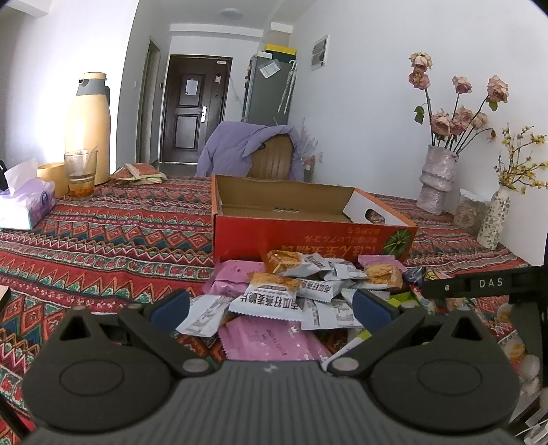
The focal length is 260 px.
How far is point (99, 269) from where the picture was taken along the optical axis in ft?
0.87

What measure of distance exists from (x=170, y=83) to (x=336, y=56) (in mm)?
3436

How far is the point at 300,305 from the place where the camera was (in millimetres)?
253

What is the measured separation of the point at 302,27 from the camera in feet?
8.27

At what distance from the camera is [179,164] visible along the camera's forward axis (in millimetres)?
4362

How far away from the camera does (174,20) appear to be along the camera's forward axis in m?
3.01

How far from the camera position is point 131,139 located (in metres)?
2.78

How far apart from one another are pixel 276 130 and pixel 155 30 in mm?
3098

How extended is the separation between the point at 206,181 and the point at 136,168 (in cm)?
21.0

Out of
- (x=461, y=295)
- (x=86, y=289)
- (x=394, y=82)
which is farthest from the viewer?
(x=394, y=82)

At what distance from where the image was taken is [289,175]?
53.64 inches

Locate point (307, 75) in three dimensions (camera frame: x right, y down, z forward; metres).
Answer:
(0.387, -1.635, 2.371)

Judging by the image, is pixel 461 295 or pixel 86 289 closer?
pixel 461 295

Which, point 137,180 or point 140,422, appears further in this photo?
point 137,180

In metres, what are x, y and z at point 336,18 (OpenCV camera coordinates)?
(0.583, -1.873, 1.657)

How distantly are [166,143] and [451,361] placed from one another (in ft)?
16.32

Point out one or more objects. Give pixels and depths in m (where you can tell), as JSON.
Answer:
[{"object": "chair", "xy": [271, 156], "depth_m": 1.310}, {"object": "red box", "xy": [308, 236], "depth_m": 0.334}, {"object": "glass", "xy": [81, 173]}, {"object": "yellow flask", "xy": [90, 127], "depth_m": 0.493}, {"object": "tissue pack", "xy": [26, 202]}]

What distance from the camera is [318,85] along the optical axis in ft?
6.99
